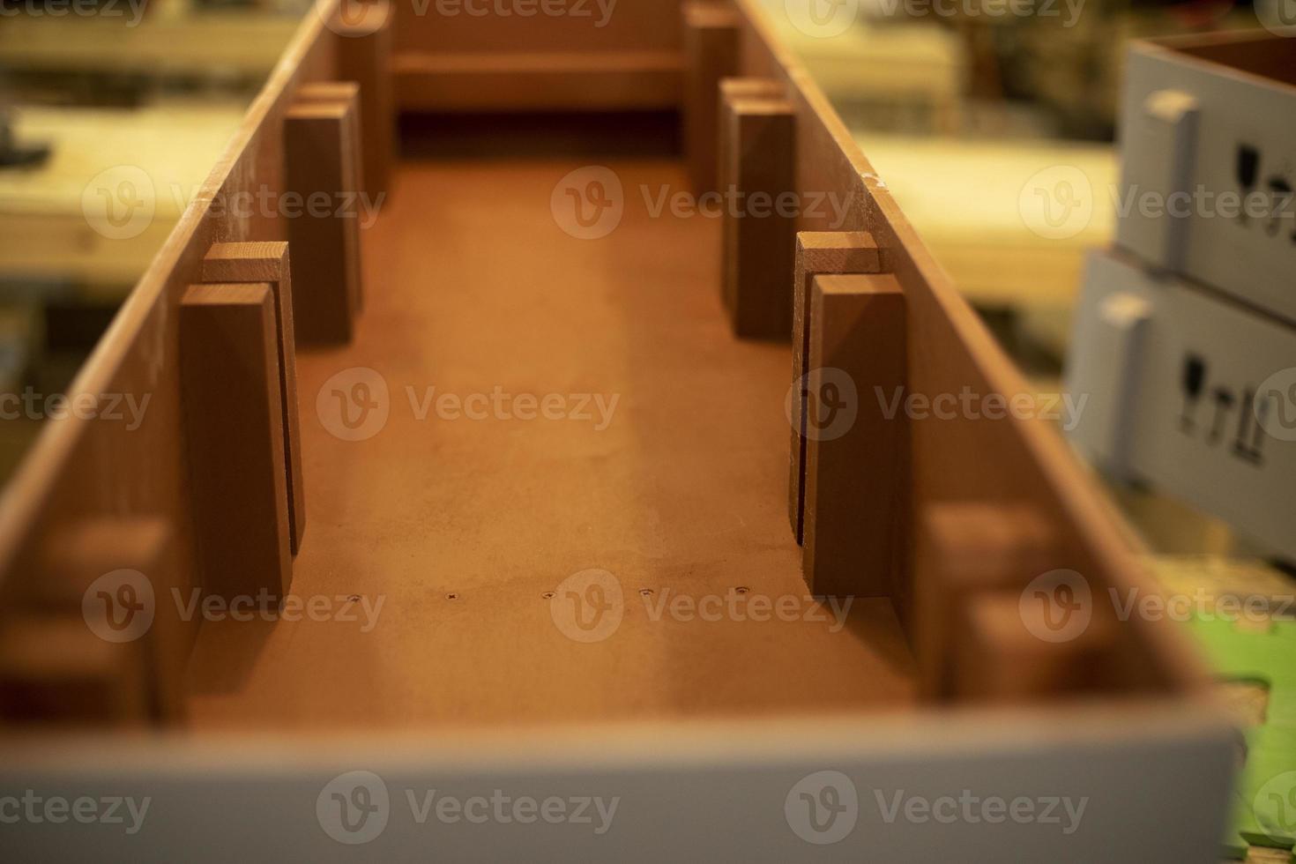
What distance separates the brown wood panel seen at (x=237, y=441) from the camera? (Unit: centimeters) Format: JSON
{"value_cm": 85.4}
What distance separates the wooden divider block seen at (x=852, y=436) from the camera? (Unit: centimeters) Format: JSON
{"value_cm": 86.9}
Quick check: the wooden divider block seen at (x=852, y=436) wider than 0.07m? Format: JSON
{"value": false}
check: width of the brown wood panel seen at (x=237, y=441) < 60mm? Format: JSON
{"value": true}
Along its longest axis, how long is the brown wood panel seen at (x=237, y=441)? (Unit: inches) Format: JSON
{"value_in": 4.9}
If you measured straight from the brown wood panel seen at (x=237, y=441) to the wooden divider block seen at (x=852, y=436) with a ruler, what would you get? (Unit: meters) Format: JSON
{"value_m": 0.241}
